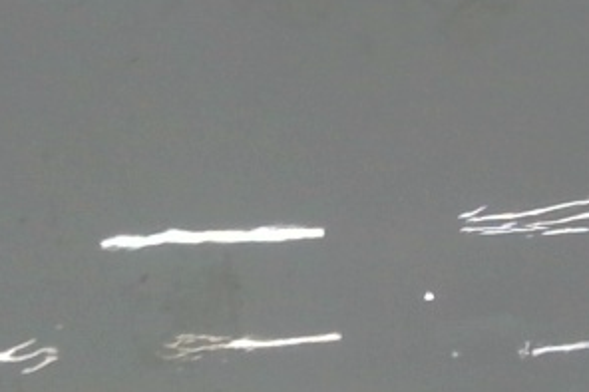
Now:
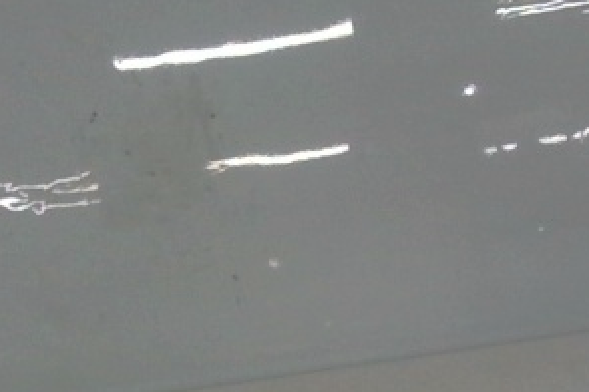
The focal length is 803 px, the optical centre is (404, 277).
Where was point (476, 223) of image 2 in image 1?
[437, 388]
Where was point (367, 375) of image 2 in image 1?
out of view
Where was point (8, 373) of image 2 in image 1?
out of view
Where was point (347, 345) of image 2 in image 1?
out of view
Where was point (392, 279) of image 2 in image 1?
out of view
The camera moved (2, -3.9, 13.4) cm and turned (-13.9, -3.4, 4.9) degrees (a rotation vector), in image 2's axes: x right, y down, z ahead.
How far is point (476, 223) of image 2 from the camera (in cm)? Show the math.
Match in image 1: (437, 388)
Lens distortion: small
Without the rotation = (437, 388) rotated by (13.9, 3.4, -4.9) degrees = (486, 187)
Shift in y = 187 - 223 = -36 px
Pixels from centre = 187 - 277 = -90 px
Depth = (focal length · move down - pixels from centre · move ahead) / shift = (803 · (-3.9) - (-90) · 13.4) / (-36) = (-3131.7 - (-1206)) / (-36) = -1925.7 / (-36) = 53.5 cm
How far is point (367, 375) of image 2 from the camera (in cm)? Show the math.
Match in image 1: out of view, so can't triangulate
Depth by eye ≈ 53.0 cm
